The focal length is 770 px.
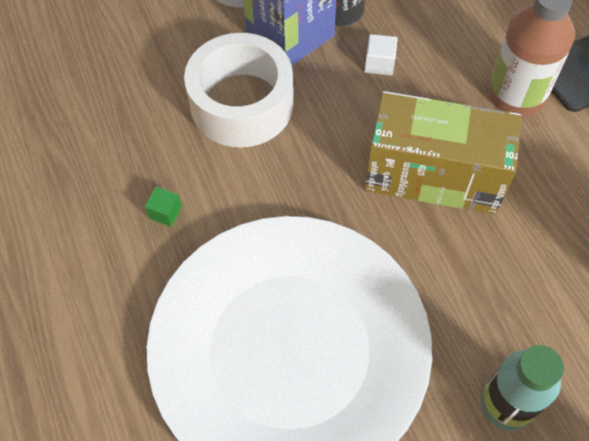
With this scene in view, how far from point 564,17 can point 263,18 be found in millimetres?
283

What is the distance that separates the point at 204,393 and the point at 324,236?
6.76 inches

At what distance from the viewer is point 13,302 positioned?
682 mm

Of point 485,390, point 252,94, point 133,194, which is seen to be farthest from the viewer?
point 252,94

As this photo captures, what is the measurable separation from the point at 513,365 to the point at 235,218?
28.7 cm

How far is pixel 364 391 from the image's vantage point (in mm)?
635

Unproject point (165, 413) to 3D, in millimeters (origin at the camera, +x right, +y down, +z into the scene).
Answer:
(-103, 154, 611)

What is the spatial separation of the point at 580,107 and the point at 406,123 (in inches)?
8.26

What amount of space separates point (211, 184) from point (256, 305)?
0.134m

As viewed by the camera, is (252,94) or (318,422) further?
(252,94)

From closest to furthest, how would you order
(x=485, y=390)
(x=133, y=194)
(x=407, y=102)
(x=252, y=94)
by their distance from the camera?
(x=485, y=390) < (x=407, y=102) < (x=133, y=194) < (x=252, y=94)

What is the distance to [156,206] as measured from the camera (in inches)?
27.55

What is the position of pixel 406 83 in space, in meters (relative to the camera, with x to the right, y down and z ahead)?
(0.115, -0.141, 0.790)

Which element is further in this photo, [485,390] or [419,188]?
[419,188]

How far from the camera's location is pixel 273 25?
0.758 meters

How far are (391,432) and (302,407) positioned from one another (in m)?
0.076

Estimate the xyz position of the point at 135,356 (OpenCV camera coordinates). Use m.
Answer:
(-0.135, 0.117, 0.658)

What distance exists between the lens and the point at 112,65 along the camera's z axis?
0.806 metres

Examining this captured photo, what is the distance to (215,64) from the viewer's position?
0.769 meters

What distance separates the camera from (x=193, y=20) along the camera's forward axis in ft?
2.734

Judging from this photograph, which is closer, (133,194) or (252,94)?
(133,194)

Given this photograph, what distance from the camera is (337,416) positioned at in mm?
627

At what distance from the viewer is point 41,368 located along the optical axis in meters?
0.654
